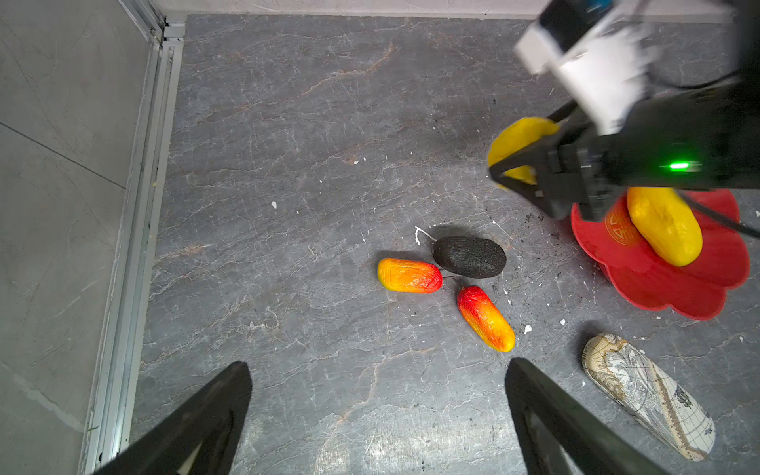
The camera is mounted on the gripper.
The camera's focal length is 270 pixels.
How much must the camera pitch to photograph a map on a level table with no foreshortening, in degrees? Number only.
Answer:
14
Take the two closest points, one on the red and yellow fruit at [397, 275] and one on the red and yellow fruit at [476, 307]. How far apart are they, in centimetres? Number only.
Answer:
2.7
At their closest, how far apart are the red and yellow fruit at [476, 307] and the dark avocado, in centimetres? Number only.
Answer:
1.1
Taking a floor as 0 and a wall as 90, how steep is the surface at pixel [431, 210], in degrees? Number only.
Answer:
0
